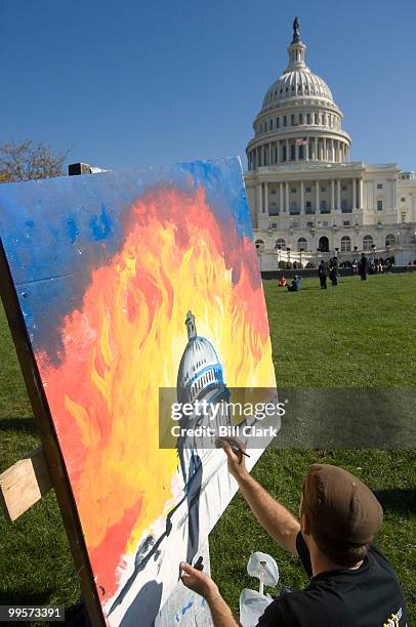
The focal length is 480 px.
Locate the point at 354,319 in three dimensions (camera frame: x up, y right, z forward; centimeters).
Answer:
(-15, 389, 1272)

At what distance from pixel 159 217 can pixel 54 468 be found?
0.92 meters

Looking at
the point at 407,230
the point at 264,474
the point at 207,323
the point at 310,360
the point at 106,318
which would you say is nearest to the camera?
the point at 106,318

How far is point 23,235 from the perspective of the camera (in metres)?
1.11

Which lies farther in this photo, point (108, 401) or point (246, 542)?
point (246, 542)

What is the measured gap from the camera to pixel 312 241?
7006 centimetres

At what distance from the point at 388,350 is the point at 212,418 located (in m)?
7.61

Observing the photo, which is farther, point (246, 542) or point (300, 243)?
point (300, 243)

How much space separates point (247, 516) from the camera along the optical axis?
143 inches

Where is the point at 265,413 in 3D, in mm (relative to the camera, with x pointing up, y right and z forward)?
(-550, 319, 2629)

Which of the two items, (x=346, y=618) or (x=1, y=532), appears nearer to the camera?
(x=346, y=618)

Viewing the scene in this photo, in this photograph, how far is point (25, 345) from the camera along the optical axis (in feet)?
3.67

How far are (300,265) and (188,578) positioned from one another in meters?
54.6

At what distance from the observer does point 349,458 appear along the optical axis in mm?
4445

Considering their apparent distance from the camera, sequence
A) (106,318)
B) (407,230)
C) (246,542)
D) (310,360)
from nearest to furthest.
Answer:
(106,318) < (246,542) < (310,360) < (407,230)

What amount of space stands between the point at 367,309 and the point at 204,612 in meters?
13.2

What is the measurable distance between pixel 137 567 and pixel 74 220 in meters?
1.00

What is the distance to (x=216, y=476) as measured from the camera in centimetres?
196

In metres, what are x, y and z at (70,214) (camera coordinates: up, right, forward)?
(0.26, -0.36, 1.26)

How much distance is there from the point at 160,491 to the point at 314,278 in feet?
112

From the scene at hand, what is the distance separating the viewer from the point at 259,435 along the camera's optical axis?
2496mm

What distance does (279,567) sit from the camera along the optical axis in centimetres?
304

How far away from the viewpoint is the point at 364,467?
4.27 m
